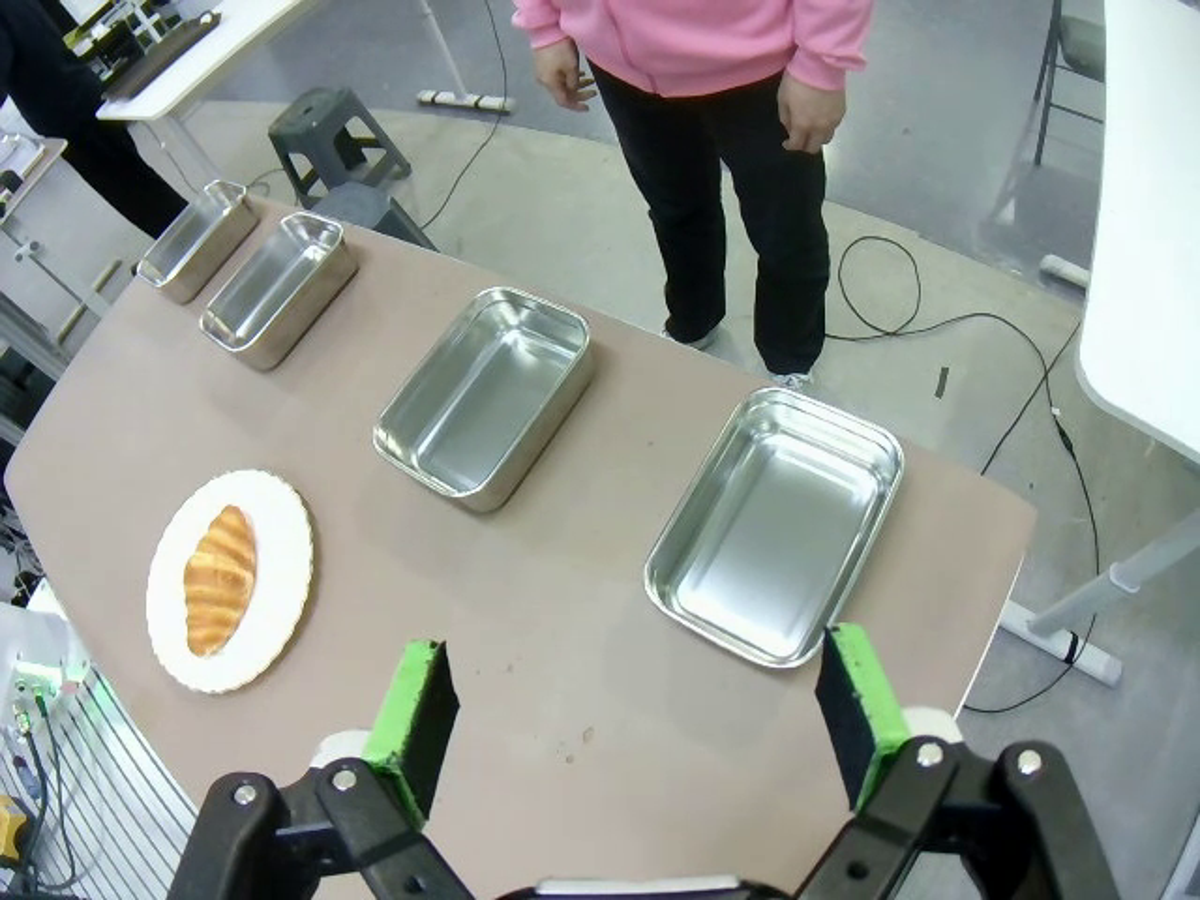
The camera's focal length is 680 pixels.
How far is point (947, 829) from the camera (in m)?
0.086
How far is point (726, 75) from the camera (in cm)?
72.6
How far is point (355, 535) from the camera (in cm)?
57.6
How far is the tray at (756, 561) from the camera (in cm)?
49.3
